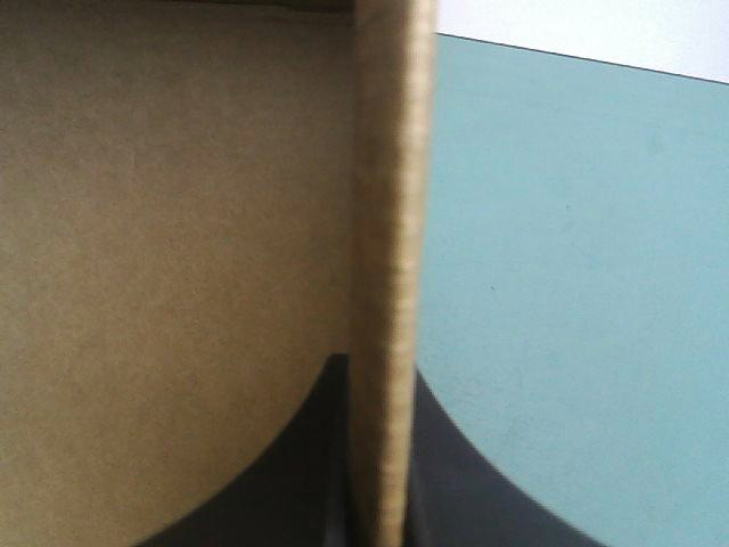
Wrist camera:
- Work out how far the point at x=609, y=152 is from the camera's viewpoint.
(A) 666 millimetres
(B) 442 millimetres
- (B) 442 millimetres
- From where this photo was taken, how far away is the point at x=581, y=350?
(A) 812 millimetres
(B) 1700 millimetres
(C) 3562 millimetres
(D) 387 millimetres
- (D) 387 millimetres
- Which would the camera see as farther away: the point at x=145, y=522 or the point at x=660, y=128?
(A) the point at x=145, y=522
(B) the point at x=660, y=128
- (B) the point at x=660, y=128
